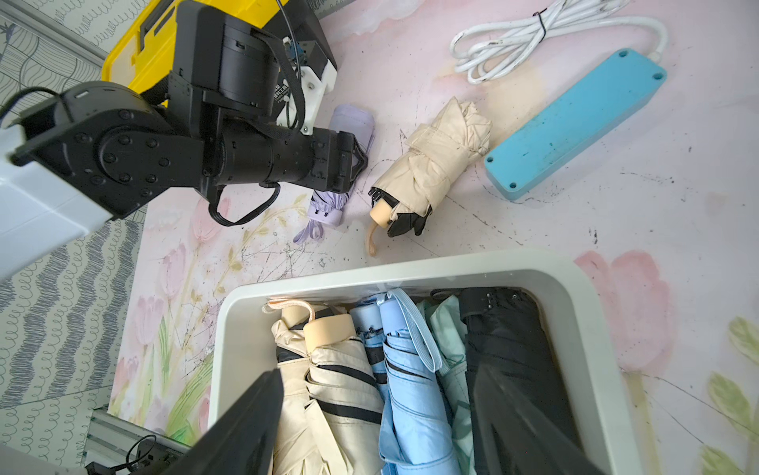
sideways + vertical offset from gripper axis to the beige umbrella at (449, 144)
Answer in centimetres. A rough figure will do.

8 centimetres to the right and 4 centimetres up

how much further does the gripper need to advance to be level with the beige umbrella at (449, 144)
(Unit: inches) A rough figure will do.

9 inches

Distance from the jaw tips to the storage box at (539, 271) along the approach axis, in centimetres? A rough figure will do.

6 centimetres

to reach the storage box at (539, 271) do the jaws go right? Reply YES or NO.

YES

